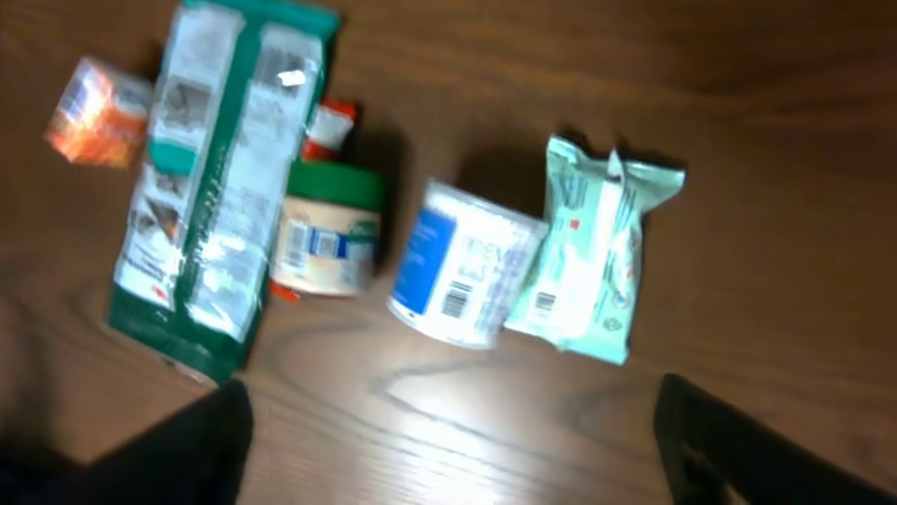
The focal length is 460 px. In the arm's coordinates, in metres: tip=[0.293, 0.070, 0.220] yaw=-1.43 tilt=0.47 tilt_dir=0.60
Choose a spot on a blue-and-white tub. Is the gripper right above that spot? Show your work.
Blue-and-white tub: at (456, 281)
Where the gripper would land: (511, 306)
Offset right in the image ~ -0.029 m
Offset up in the image ~ 0.015 m
Image right, in the arm's axes = (cos(yaw), sin(yaw)) = (cos(-1.43), sin(-1.43)) = (0.140, -0.990)
Image up, in the arm's axes = (-sin(yaw), cos(yaw)) = (0.990, 0.140)
Move = offset right * image right + offset up * image up = -0.029 * (0.140, -0.990) + 0.015 * (0.990, 0.140) = (0.011, 0.031) m
Goal = tip + move = (0.293, 0.070) + (0.011, 0.031) = (0.304, 0.101) m
Length of the move = sqrt(0.011**2 + 0.031**2) = 0.033 m
Lined up (within 0.02 m)? 0.033 >= 0.02, so no
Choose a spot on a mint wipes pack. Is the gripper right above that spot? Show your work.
Mint wipes pack: at (589, 253)
Where the gripper would land: (511, 306)
Offset right in the image ~ 0.045 m
Offset up in the image ~ 0.031 m
Image right, in the arm's axes = (cos(yaw), sin(yaw)) = (cos(-1.43), sin(-1.43)) = (0.140, -0.990)
Image up, in the arm's axes = (-sin(yaw), cos(yaw)) = (0.990, 0.140)
Move = offset right * image right + offset up * image up = 0.045 * (0.140, -0.990) + 0.031 * (0.990, 0.140) = (0.037, -0.040) m
Goal = tip + move = (0.293, 0.070) + (0.037, -0.040) = (0.330, 0.030) m
Length of the move = sqrt(0.037**2 + (-0.040)**2) = 0.054 m
Lined up (within 0.02 m)? 0.054 >= 0.02, so no
